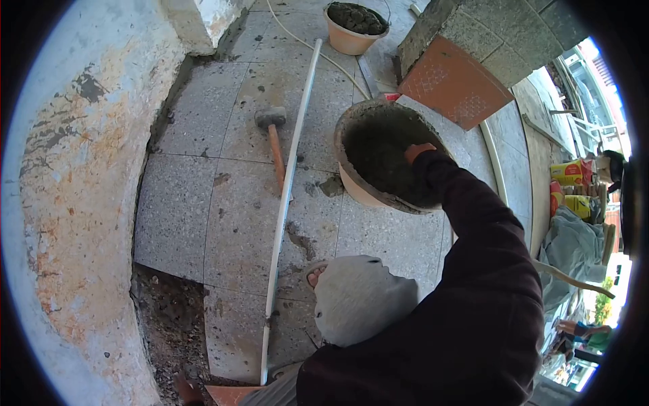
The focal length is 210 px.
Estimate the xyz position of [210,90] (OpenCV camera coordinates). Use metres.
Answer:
(-0.385, -0.414, 0.571)

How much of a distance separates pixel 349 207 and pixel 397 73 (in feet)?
1.937

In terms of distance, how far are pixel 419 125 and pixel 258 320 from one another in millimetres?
713

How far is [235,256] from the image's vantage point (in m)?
0.564

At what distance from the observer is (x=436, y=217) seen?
2.182 feet

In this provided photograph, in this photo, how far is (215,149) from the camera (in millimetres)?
572

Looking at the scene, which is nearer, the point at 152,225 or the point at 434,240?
the point at 152,225

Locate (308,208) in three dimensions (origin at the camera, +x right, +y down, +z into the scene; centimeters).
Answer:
(-3.6, 0.0, 60.4)

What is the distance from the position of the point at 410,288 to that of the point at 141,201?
0.794 metres

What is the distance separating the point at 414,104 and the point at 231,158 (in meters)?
0.681

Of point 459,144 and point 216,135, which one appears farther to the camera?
point 459,144

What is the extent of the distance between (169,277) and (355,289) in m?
0.653

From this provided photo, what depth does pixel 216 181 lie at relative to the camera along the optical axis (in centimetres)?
56.8

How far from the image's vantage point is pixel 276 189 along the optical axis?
589 mm

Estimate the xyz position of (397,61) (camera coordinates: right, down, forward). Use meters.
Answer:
(0.320, -0.609, 0.663)

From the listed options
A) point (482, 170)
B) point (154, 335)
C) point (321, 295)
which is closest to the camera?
point (321, 295)

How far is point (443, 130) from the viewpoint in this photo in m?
0.674

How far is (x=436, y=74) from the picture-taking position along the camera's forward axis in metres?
0.507

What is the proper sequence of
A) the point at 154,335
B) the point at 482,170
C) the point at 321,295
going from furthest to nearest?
the point at 482,170, the point at 154,335, the point at 321,295

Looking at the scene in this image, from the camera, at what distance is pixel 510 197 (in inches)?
28.10

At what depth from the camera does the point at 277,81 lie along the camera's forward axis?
1.991 ft

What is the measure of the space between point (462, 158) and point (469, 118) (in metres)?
0.177

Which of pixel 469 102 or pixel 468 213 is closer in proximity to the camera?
pixel 468 213
